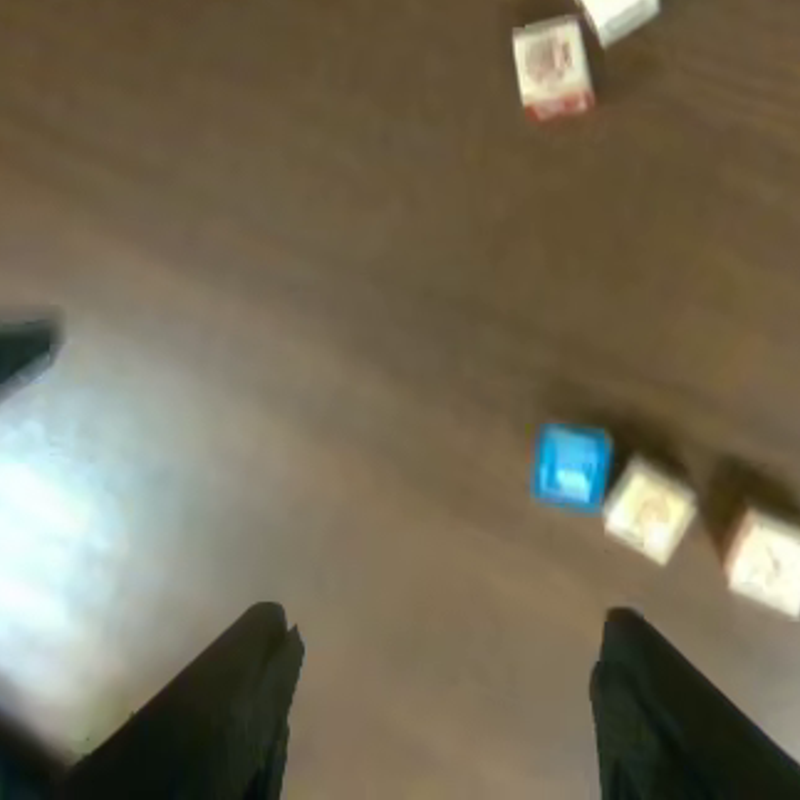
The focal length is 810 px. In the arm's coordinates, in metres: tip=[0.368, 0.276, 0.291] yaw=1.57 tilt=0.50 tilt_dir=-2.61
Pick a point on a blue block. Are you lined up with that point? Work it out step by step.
Blue block: at (575, 466)
Spot straight below the gripper: (607, 423)
Offset right in the picture ≈ -0.010 m
Offset up in the picture ≈ -0.016 m
Picture right, in the arm's axes = (cos(yaw), sin(yaw)) = (cos(1.57), sin(1.57)) = (0.001, 1.000)
Picture up, in the arm's axes = (-sin(yaw), cos(yaw)) = (-1.000, 0.001)
Move = offset right × picture right + offset up × picture up = -0.010 × (0.001, 1.000) + (-0.016) × (-1.000, 0.001) = (0.016, -0.010) m
Goal = tip + move = (0.368, 0.276) + (0.016, -0.010) = (0.384, 0.266) m
Length of the move = √(0.016² + (-0.010)²) = 0.019 m
Lined up (within 0.02 m)? 0.019 < 0.02, so yes
